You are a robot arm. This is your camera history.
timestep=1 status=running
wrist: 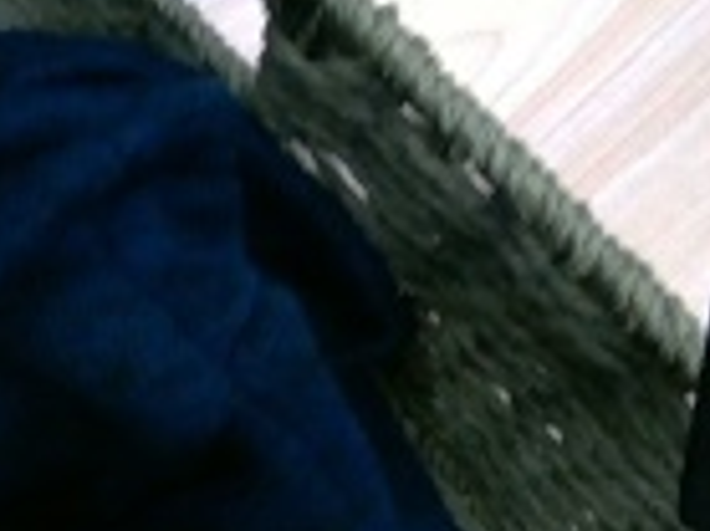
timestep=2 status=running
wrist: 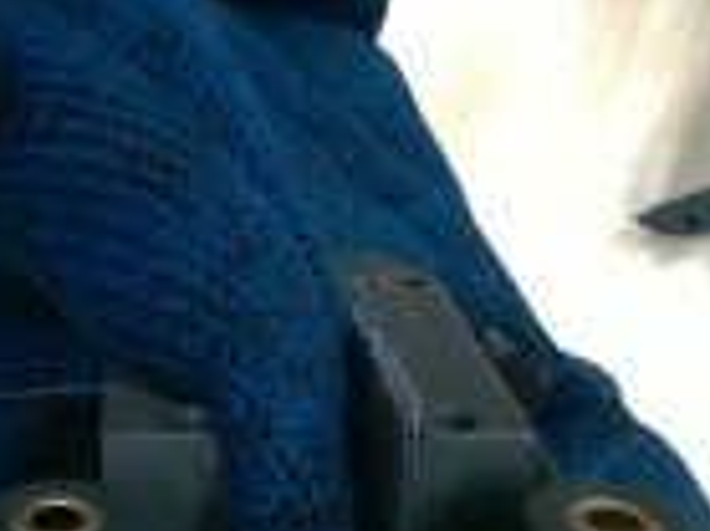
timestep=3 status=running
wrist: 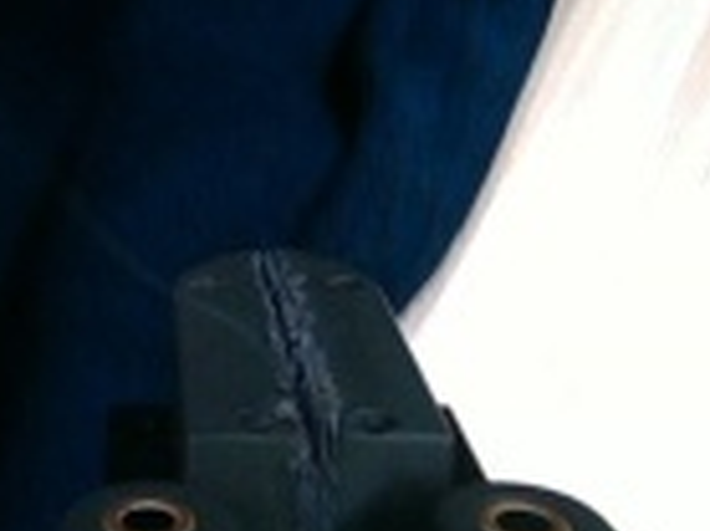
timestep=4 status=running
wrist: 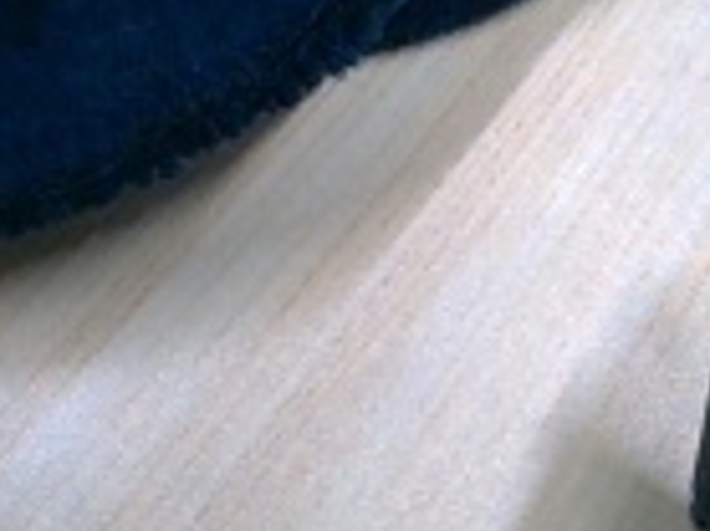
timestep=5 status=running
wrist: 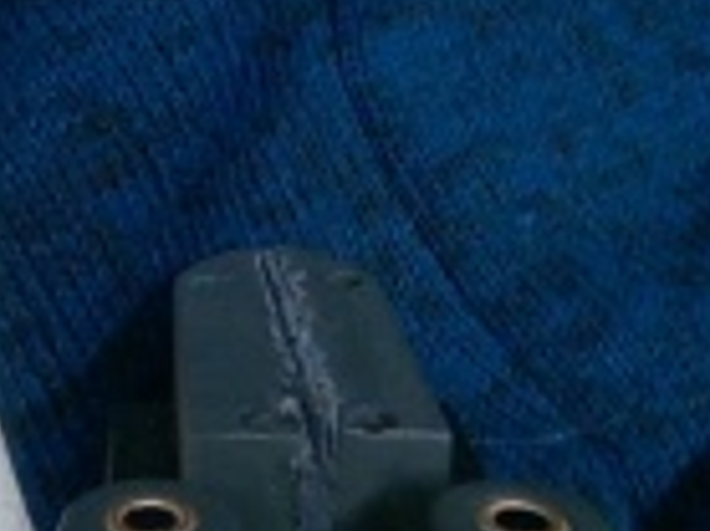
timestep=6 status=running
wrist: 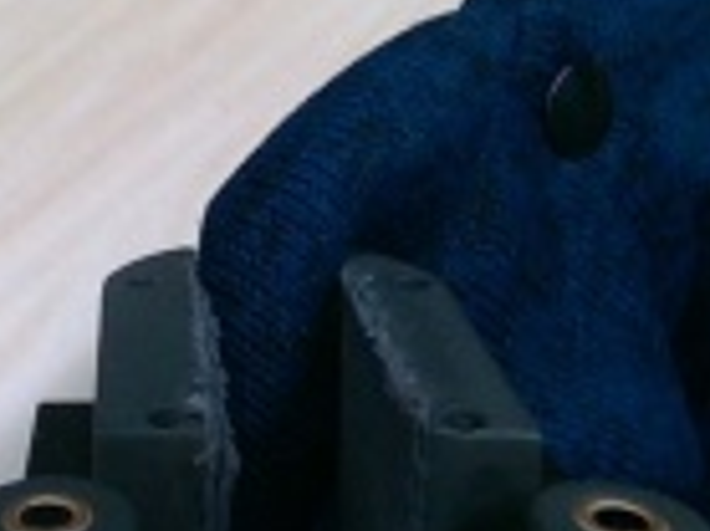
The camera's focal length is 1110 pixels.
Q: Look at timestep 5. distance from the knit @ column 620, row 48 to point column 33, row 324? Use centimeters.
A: about 7 cm
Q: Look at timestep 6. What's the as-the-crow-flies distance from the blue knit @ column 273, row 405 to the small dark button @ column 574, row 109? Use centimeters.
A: about 7 cm
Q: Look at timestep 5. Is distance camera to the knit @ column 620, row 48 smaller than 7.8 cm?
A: no
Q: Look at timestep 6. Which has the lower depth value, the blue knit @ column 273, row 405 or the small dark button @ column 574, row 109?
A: the blue knit
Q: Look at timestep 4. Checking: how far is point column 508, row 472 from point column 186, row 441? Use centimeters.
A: about 3 cm
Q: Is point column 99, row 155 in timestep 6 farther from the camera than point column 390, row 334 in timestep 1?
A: yes
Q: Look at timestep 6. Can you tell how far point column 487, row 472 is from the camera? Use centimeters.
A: about 8 cm
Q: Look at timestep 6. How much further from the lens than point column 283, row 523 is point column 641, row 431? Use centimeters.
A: about 4 cm
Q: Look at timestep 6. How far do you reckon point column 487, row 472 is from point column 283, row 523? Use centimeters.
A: about 3 cm
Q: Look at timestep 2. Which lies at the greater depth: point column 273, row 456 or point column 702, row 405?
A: point column 702, row 405
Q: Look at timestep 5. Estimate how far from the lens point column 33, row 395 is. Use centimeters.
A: about 9 cm
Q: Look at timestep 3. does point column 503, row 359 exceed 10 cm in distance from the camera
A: yes
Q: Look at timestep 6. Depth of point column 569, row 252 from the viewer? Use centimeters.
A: about 14 cm
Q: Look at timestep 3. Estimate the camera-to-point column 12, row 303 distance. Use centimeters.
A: about 17 cm
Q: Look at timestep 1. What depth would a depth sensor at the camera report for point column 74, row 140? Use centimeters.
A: about 16 cm
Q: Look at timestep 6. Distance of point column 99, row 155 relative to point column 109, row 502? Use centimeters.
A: about 28 cm
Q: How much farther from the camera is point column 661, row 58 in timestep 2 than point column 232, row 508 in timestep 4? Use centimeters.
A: 19 cm
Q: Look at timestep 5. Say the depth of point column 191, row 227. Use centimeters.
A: about 10 cm
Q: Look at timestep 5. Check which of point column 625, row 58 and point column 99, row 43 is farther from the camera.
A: point column 625, row 58
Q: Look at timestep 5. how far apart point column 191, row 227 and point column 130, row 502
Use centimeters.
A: about 3 cm
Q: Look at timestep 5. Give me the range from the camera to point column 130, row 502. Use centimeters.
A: about 7 cm
